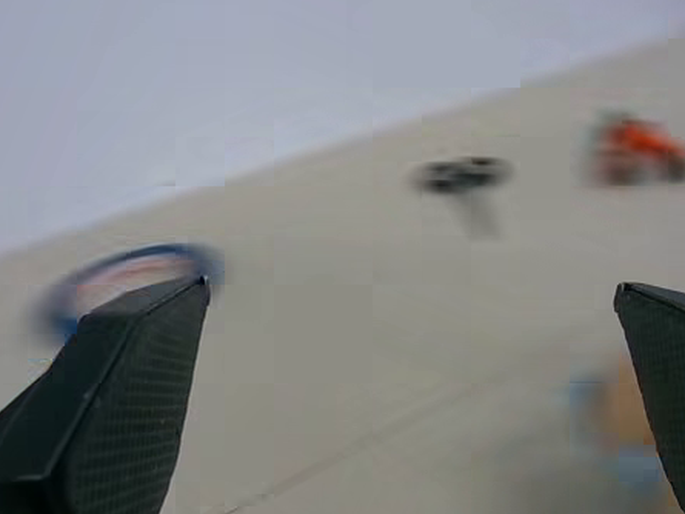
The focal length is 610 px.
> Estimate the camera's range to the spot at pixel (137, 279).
Roughly 435 millimeters
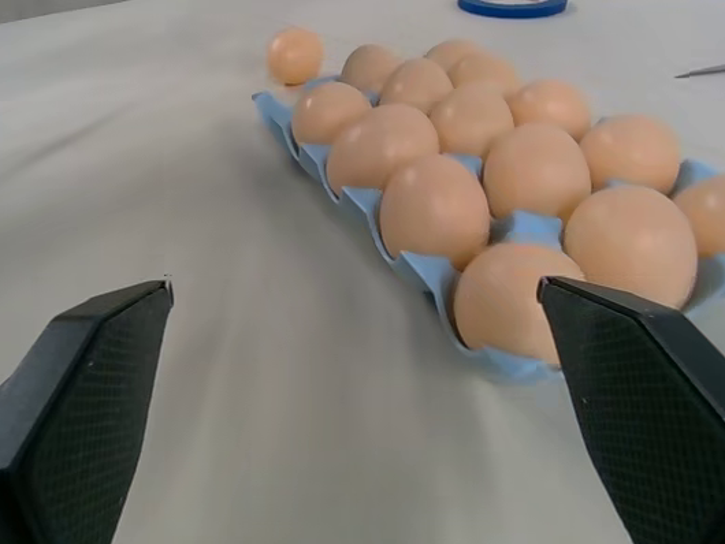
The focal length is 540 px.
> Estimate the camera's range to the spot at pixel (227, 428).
Roughly 176 millimeters
